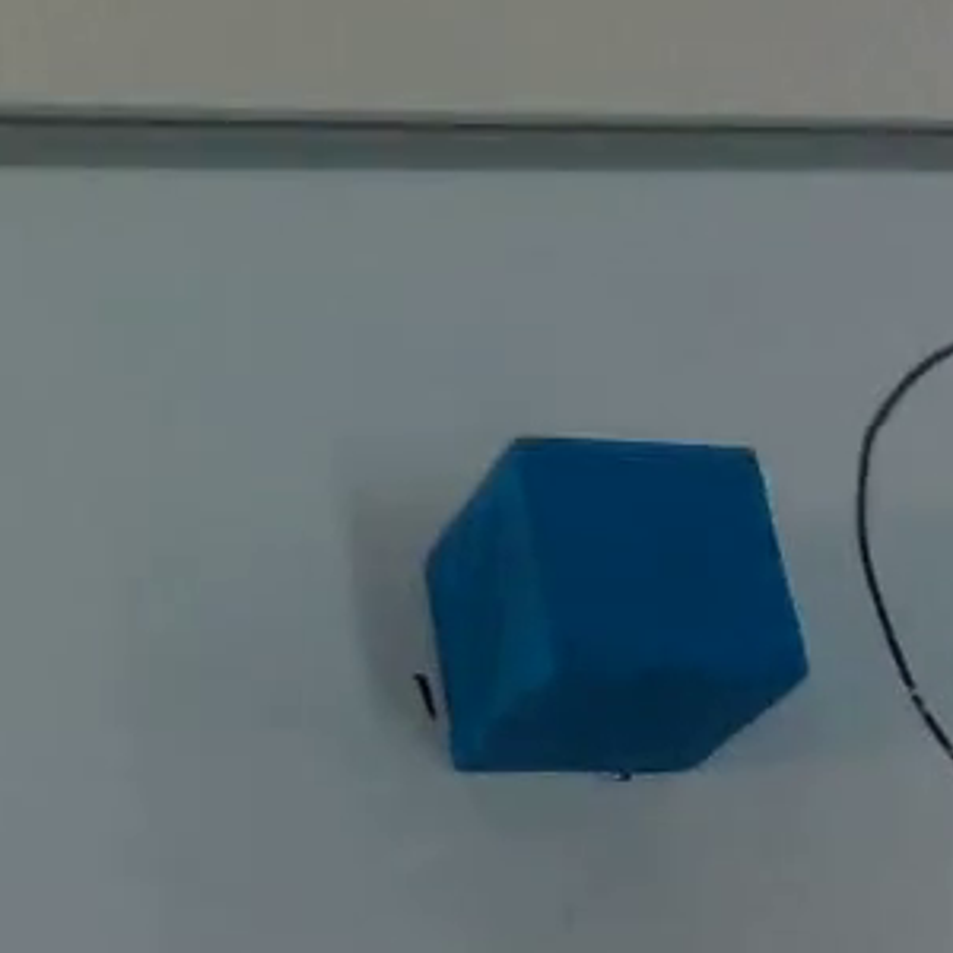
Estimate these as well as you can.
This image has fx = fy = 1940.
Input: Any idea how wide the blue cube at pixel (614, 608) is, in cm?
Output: Close to 7.2 centimeters.
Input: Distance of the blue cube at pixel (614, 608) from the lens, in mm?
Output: The depth is 349 millimeters.
